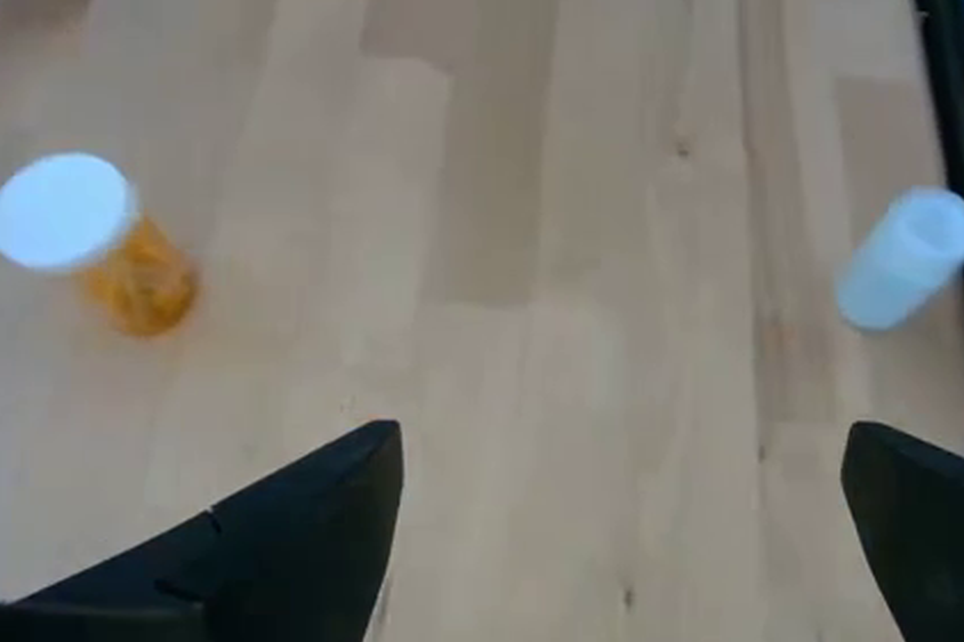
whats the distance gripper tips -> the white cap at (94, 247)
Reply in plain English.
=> 219mm in a straight line.
